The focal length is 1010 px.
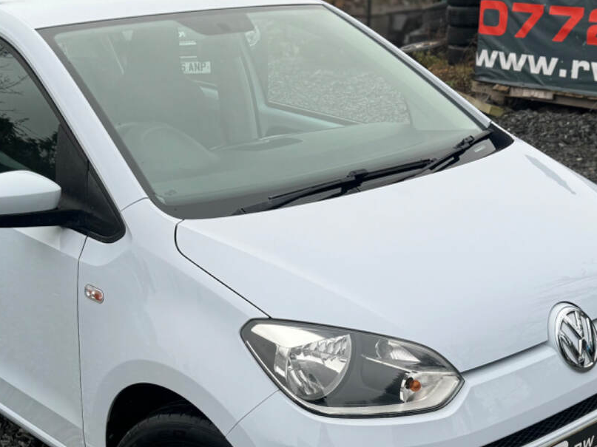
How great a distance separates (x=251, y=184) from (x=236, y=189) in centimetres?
6

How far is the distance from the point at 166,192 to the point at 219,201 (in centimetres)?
16

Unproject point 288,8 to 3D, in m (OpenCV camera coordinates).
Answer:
(-0.04, -0.83, 3.99)

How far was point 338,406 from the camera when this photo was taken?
2481 mm

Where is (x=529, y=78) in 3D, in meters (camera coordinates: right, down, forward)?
(2.04, -1.28, 9.14)

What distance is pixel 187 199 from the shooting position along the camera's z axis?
295 cm

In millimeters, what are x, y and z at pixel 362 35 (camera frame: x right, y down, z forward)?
(254, -753, 4133)

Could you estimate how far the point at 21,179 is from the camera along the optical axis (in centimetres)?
297

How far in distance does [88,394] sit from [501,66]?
23.1 ft

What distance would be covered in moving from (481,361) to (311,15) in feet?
6.38

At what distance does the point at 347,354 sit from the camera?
253 cm

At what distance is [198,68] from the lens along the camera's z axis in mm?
3496

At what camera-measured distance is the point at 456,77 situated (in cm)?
1115

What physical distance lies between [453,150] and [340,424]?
137cm

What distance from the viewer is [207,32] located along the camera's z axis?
366 cm

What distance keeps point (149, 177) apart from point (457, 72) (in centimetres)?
871

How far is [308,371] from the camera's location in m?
2.52

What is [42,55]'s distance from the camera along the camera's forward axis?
3246 mm
